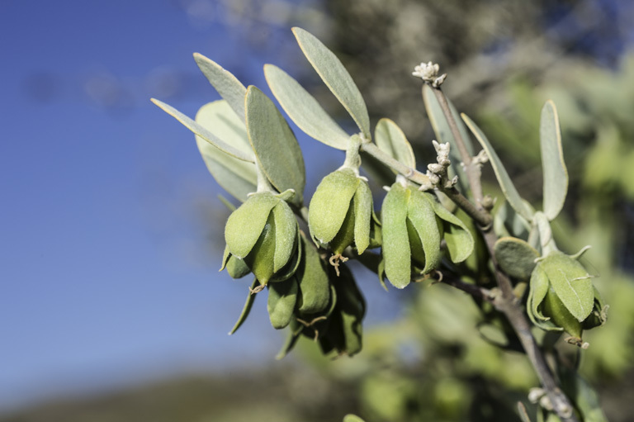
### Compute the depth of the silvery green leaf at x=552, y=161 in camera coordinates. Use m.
0.202 m

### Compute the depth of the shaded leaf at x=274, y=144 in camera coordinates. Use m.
0.185 m

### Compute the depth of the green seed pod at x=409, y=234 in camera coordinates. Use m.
0.180 m

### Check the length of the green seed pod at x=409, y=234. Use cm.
1.9 cm

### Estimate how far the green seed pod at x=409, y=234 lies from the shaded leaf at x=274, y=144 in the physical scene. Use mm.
33 mm

